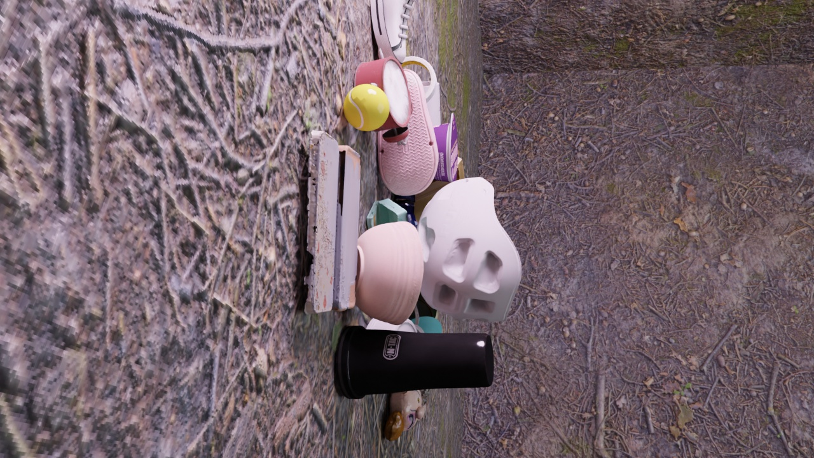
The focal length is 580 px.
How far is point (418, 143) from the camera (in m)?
0.999
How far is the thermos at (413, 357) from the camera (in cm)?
83.1
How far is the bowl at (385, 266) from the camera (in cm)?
83.6
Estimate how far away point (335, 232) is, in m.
0.713
